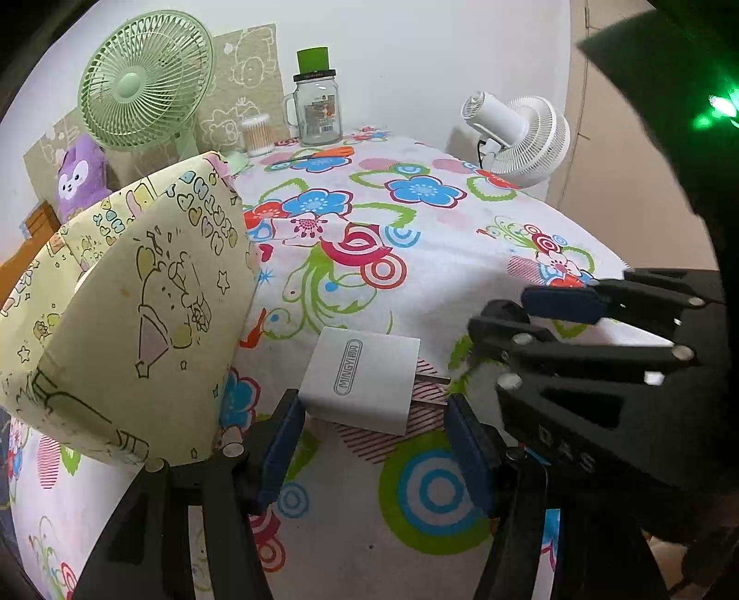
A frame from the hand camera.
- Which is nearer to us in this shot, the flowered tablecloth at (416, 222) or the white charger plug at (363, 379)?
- The white charger plug.
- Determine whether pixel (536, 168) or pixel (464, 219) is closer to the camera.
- Pixel (464, 219).
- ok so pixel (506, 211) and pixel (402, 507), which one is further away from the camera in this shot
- Pixel (506, 211).
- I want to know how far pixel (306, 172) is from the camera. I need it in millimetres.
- Roughly 324 millimeters.
